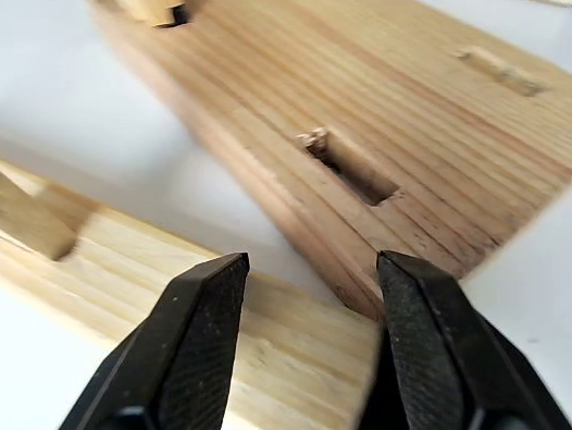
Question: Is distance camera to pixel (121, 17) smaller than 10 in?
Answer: Yes

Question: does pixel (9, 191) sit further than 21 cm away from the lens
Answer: No

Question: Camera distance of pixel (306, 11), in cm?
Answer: About 19 cm from the camera.

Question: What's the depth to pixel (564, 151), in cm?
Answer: Its depth is about 13 cm.

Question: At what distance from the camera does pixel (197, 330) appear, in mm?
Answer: Depth: 64 mm.

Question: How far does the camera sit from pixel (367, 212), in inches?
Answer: That's 5 in.

